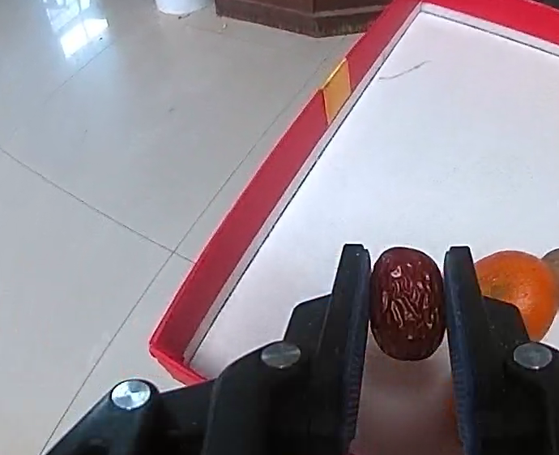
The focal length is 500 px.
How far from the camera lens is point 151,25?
67.58 inches

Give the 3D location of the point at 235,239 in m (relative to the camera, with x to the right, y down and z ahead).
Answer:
(-0.015, 0.004, 0.175)

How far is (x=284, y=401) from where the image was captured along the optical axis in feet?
0.254

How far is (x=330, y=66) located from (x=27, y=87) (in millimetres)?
1073

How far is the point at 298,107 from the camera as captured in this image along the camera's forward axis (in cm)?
137.1

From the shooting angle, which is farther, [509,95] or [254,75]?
[254,75]

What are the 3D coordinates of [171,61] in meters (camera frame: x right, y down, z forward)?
(-0.375, -0.525, 1.570)

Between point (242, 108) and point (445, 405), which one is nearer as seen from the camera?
point (445, 405)

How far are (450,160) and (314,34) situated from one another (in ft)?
4.845

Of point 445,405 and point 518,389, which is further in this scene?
point 445,405

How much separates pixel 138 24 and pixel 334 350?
1.893 m

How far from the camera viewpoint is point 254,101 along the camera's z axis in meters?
1.404

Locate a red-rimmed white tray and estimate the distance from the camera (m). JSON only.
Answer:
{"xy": [266, 174], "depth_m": 0.182}

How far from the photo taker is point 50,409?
3.013ft

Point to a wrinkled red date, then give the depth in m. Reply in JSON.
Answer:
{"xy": [406, 304], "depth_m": 0.114}

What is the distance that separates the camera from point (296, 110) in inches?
53.83

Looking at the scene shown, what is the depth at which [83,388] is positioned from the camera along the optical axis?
945mm

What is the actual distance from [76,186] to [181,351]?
48.59 inches

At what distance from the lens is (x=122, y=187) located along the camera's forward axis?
1256 mm
